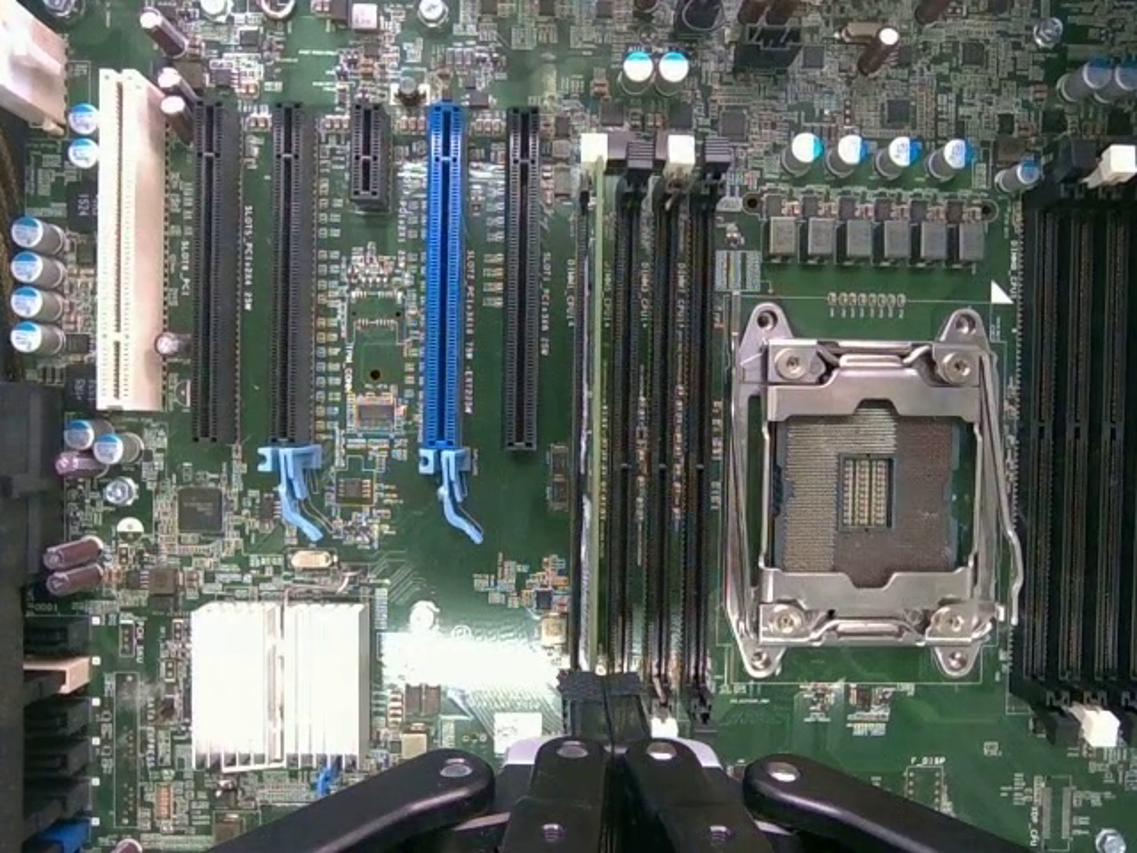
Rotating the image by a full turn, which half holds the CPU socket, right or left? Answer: right
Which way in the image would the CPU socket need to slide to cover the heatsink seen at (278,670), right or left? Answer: left
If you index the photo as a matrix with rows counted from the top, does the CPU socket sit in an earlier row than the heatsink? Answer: yes
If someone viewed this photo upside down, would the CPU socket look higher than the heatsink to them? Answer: no
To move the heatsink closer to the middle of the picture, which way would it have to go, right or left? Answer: right
